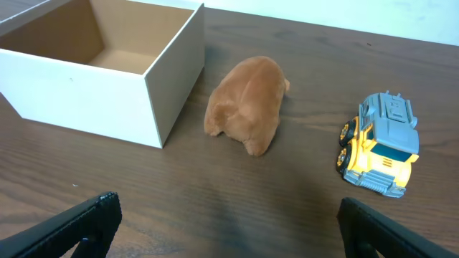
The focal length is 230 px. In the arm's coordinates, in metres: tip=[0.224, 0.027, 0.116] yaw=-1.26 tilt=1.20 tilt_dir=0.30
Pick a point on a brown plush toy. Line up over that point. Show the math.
Brown plush toy: pixel (246, 97)
Spot straight below the gripper: below the picture
Error right in the picture: about 0.020 m
Error up in the picture: about 0.144 m
Picture right, in the arm's axes = (cos(yaw), sin(yaw)) = (cos(-1.26), sin(-1.26)) = (0.306, -0.952)
Picture up, in the arm's axes = (-sin(yaw), cos(yaw)) = (0.952, 0.306)
Move = error right * picture right + error up * picture up = 0.020 * (0.306, -0.952) + 0.144 * (0.952, 0.306) = (0.143, 0.025) m
New position = tip + move = (0.224, 0.027) + (0.143, 0.025) = (0.367, 0.052) m
Distance to move = sqrt(0.143^2 + 0.025^2) = 0.145 m
Lined up to begin with (within 0.02 m)? 0.145 >= 0.02, so no
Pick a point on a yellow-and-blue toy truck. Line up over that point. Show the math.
Yellow-and-blue toy truck: pixel (378, 136)
Spot straight below the gripper: below the picture
Error right in the picture: about 0.146 m
Error up in the picture: about 0.108 m
Picture right, in the arm's axes = (cos(yaw), sin(yaw)) = (cos(-1.26), sin(-1.26)) = (0.306, -0.952)
Picture up, in the arm's axes = (-sin(yaw), cos(yaw)) = (0.952, 0.306)
Move = error right * picture right + error up * picture up = 0.146 * (0.306, -0.952) + 0.108 * (0.952, 0.306) = (0.147, -0.106) m
New position = tip + move = (0.224, 0.027) + (0.147, -0.106) = (0.371, -0.079) m
Distance to move = sqrt(0.147^2 + (-0.106)^2) = 0.181 m
Lined up to begin with (within 0.02 m)? 0.181 >= 0.02, so no
